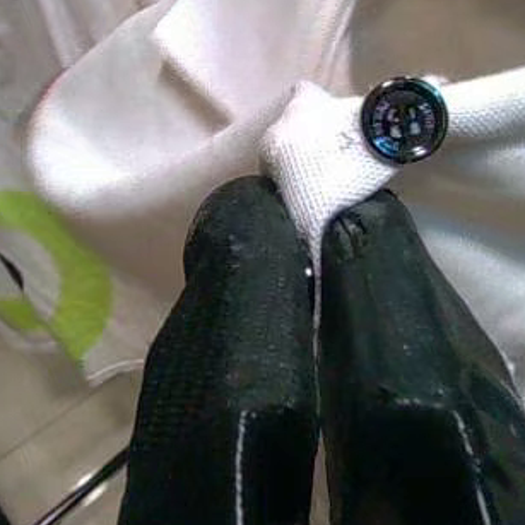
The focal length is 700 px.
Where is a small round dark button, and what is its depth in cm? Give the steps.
Pixel: (404, 118)
Edge pixels: (391, 81), (418, 162)
Span in the image = sqrt((418 - 391)^2 + (162 - 81)^2) = 85 px
Actual span: about 1.0 cm
Distance from the camera = focal length * actual span / span in the image = 700 * 1.0 / 85 = 8.2 cm
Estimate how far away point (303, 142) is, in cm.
8.4
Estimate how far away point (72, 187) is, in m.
0.15
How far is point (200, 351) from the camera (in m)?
0.06
